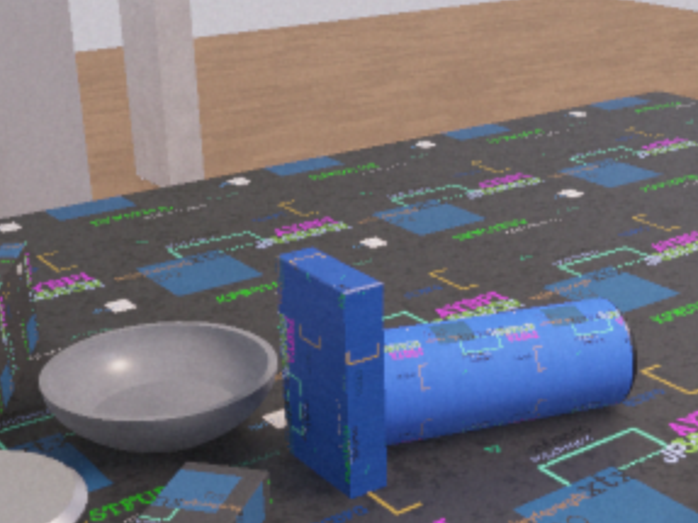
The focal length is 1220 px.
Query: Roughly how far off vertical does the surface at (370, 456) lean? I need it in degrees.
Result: 0 deg.
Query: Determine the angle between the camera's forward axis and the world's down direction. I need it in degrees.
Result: 70 deg.
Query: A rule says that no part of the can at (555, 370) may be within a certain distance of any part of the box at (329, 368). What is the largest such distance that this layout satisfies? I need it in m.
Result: 0.006 m.
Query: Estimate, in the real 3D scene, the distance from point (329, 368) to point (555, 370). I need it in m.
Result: 0.114 m.
